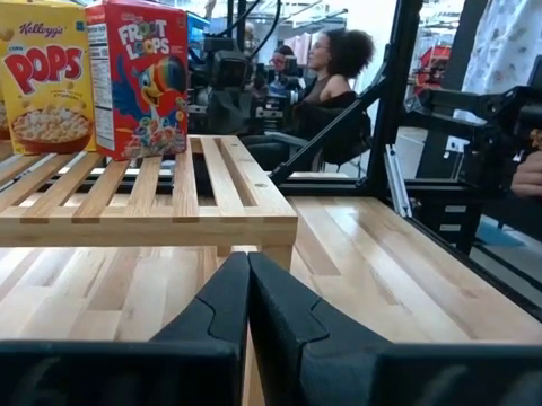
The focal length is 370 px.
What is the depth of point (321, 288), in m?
0.45
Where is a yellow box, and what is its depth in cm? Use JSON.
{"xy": [40, 27], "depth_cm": 29.2}
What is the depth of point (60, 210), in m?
0.20
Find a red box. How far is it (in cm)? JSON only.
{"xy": [136, 28], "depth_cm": 28.4}
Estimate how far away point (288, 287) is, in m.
0.08
